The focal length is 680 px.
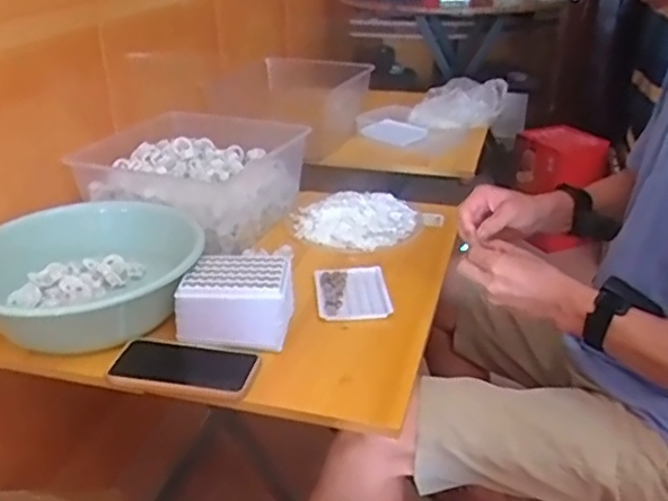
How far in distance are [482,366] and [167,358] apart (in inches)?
21.22

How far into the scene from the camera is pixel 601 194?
0.951 metres

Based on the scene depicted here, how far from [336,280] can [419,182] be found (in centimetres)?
52.3

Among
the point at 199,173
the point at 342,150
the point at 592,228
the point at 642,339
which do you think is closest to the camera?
the point at 642,339

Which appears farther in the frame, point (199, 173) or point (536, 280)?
point (199, 173)

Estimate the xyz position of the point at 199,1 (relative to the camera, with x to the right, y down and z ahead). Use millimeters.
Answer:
(-283, -523, 1439)

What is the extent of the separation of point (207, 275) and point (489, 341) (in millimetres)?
487

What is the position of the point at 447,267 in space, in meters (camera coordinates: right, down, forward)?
(0.174, 0.027, 1.053)

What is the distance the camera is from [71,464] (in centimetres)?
108.6

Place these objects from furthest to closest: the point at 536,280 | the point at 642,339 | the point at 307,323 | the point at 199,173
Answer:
the point at 199,173 > the point at 307,323 > the point at 536,280 > the point at 642,339

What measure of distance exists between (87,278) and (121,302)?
0.167m

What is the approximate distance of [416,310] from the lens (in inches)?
35.59

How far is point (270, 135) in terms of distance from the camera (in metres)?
1.162

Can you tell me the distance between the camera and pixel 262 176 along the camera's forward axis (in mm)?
1067

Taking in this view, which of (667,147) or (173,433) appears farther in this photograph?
(173,433)

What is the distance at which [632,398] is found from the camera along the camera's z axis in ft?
2.656

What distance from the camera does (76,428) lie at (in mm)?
1072

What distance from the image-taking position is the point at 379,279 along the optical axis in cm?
96.4

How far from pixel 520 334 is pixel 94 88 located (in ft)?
2.504

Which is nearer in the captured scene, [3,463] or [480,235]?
[480,235]

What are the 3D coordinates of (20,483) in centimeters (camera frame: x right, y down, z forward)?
(-48.6, 36.2, 106.4)

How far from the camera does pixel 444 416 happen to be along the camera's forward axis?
0.802 m

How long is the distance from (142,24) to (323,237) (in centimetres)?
71.0
